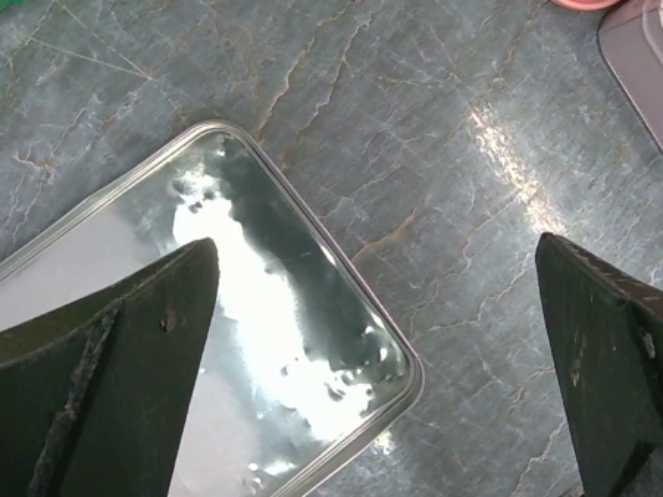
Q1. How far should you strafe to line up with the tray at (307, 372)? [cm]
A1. 3.8 centimetres to the left.

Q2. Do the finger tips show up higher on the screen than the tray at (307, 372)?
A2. Yes.

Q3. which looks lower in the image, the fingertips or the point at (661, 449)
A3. The point at (661, 449).

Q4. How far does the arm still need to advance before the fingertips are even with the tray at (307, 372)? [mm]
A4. 34 millimetres.

